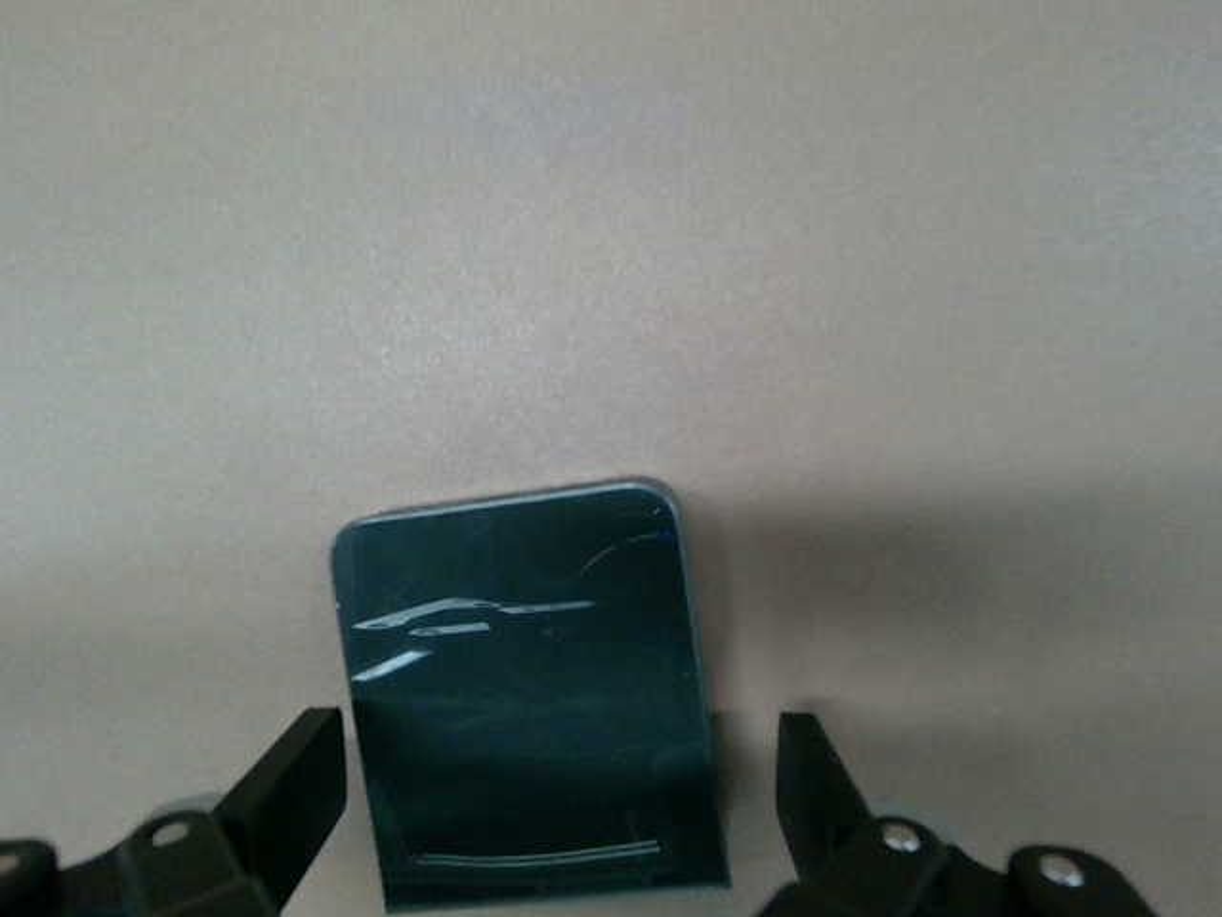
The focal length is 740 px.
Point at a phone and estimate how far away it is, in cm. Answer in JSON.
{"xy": [520, 629], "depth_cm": 14.9}
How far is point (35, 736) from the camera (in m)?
0.174
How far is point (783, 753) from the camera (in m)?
0.138
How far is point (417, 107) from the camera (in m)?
0.162
